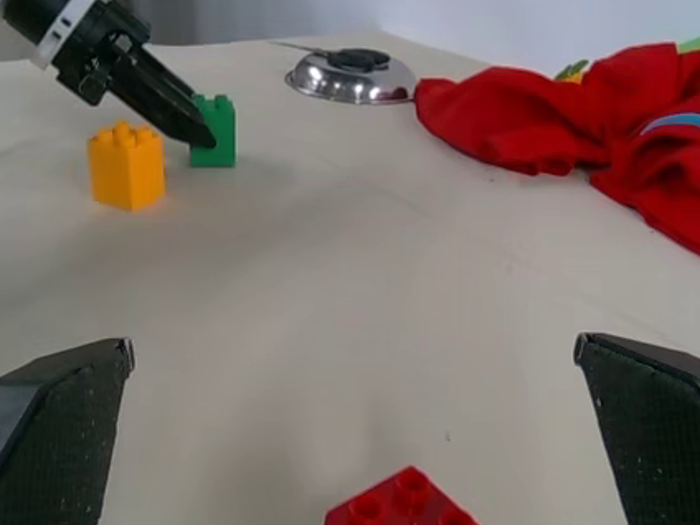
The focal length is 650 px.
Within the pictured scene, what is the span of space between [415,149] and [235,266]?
0.784ft

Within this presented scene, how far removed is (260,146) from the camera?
49.8cm

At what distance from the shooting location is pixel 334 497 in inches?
8.26

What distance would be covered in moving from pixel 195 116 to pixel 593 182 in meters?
0.287

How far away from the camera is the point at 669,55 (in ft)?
1.791

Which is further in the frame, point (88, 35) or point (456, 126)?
point (456, 126)

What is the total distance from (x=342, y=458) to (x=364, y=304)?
103 mm

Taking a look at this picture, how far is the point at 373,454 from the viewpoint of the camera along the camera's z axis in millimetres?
228

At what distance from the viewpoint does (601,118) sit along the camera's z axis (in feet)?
1.748

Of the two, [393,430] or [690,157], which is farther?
[690,157]

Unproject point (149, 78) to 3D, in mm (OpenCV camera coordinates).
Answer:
(-122, -112, 398)

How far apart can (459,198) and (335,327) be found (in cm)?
18.3

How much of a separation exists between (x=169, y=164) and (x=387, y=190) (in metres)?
0.149

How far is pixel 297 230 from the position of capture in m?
0.379

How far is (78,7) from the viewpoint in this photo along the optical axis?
371 millimetres

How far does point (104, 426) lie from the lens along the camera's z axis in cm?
8.7

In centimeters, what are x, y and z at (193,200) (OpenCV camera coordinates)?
(-9.6, -3.8, 39.9)

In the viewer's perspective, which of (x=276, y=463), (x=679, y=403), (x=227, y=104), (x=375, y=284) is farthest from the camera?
(x=227, y=104)

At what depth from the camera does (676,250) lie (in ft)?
1.334

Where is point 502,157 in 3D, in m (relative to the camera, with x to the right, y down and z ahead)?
(0.112, -0.077, 0.487)

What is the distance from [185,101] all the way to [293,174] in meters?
0.086

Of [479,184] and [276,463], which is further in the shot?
[479,184]

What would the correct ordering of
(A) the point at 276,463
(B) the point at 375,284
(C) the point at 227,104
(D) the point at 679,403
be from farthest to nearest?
(C) the point at 227,104 > (B) the point at 375,284 > (A) the point at 276,463 > (D) the point at 679,403
